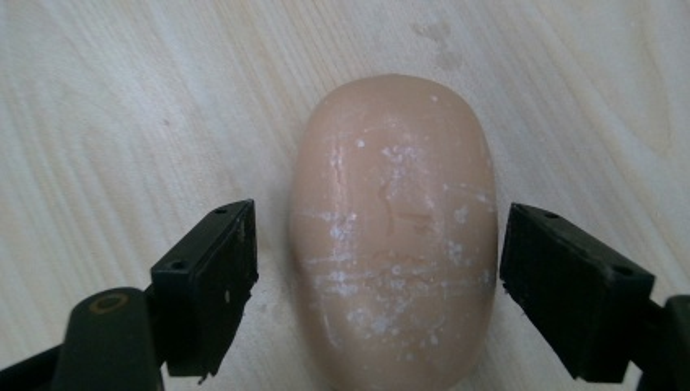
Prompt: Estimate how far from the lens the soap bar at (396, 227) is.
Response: 3.5 in.

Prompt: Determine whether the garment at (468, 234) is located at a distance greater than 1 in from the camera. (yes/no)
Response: Not in the image.

